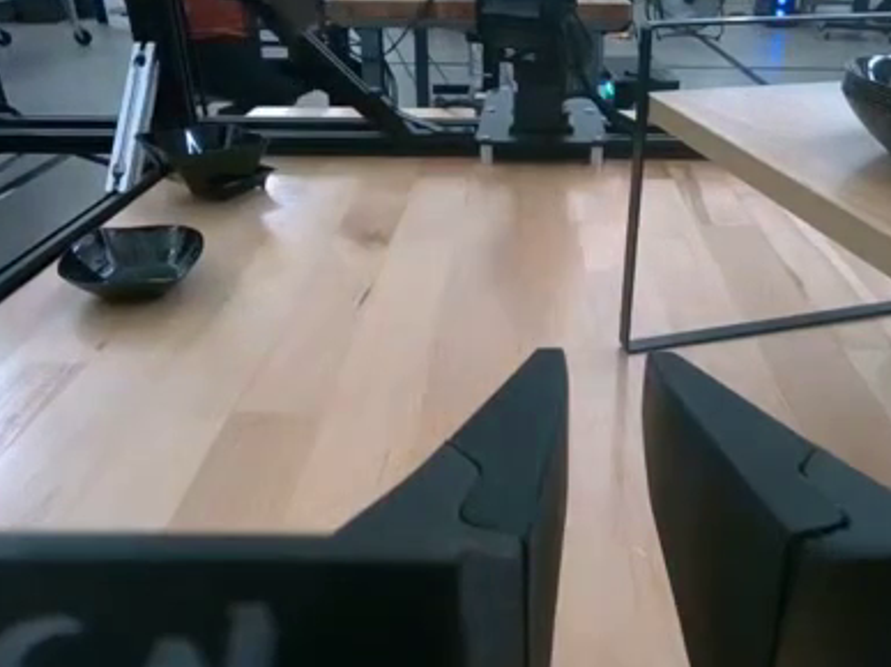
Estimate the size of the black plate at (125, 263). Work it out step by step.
True size: about 9.1 cm
Edges: (58, 263), (194, 263)
Apparent size = 194 - 58 = 136 px
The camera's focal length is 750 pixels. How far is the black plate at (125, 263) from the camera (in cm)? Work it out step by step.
Distance = focal length * true size / apparent size = 750 * 9.1 / 136 = 50.2 cm
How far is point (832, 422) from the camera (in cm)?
40.8
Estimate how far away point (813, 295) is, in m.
0.536
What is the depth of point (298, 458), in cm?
37.7
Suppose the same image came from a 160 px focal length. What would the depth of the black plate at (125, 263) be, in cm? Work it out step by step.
Distance = focal length * true size / apparent size = 160 * 9.1 / 136 = 10.7 cm
